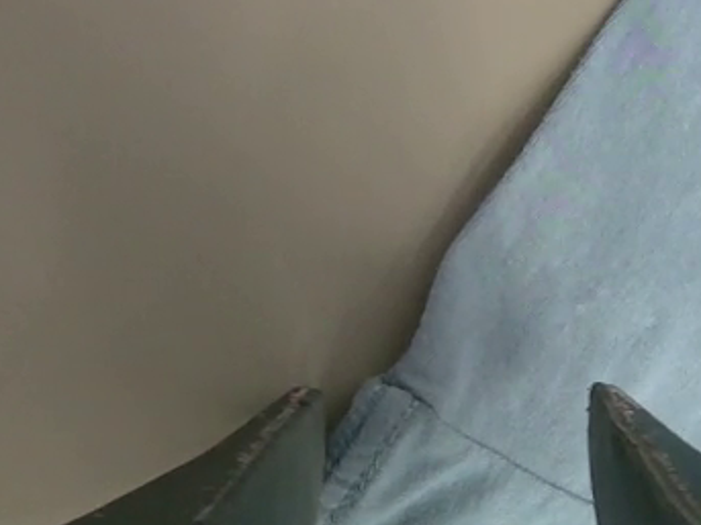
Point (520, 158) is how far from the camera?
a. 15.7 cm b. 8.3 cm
a.
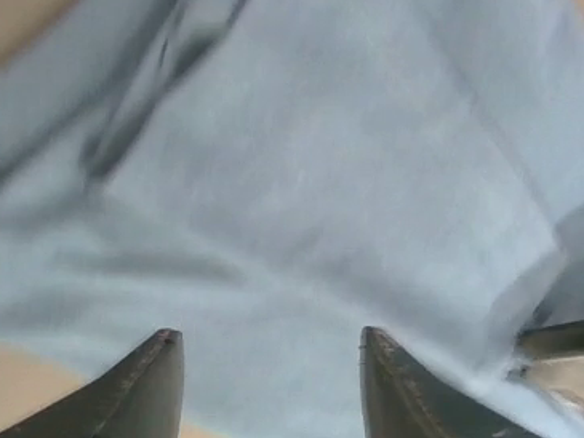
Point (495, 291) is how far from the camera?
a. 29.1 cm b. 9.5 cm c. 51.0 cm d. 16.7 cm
a.
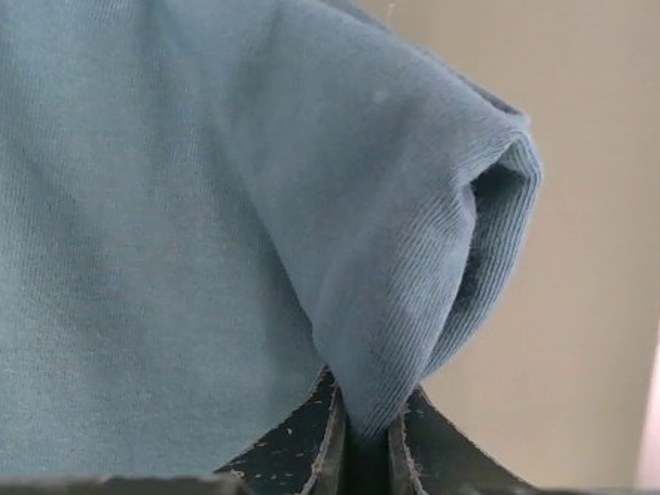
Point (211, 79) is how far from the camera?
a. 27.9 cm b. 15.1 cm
b.
